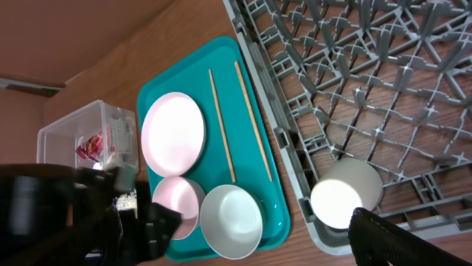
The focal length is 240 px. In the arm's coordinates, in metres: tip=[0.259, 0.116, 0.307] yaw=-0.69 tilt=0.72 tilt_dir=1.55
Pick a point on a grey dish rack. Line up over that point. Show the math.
Grey dish rack: pixel (325, 84)
Going straight down, the gripper lands at: (320, 181)
Error right in the picture ≈ -0.004 m
Error up in the picture ≈ 0.141 m
Picture right, in the arm's axes = (cos(yaw), sin(yaw)) = (cos(-0.69), sin(-0.69)) = (0.771, -0.637)
Picture up, in the arm's axes = (-sin(yaw), cos(yaw)) = (0.637, 0.771)
Move = error right × picture right + error up × picture up = -0.004 × (0.771, -0.637) + 0.141 × (0.637, 0.771) = (0.087, 0.111) m
Target = tip + move = (0.259, 0.116) + (0.087, 0.111) = (0.346, 0.227) m
Distance to move = √(0.087² + 0.111²) = 0.141 m
Lined up before moving (within 0.02 m)? 0.141 ≥ 0.02, so no
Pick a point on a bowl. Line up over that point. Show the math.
Bowl: pixel (231, 222)
Going straight down, the gripper lands at: (320, 181)
Error right in the picture ≈ -0.178 m
Error up in the picture ≈ -0.091 m
Picture right, in the arm's axes = (cos(yaw), sin(yaw)) = (cos(-0.69), sin(-0.69)) = (0.771, -0.637)
Picture up, in the arm's axes = (-sin(yaw), cos(yaw)) = (0.637, 0.771)
Move = error right × picture right + error up × picture up = -0.178 × (0.771, -0.637) + (-0.091) × (0.637, 0.771) = (-0.195, 0.043) m
Target = tip + move = (0.259, 0.116) + (-0.195, 0.043) = (0.064, 0.159) m
Distance to move = √((-0.195)² + 0.043²) = 0.200 m
Lined up before moving (within 0.02 m)? 0.200 ≥ 0.02, so no
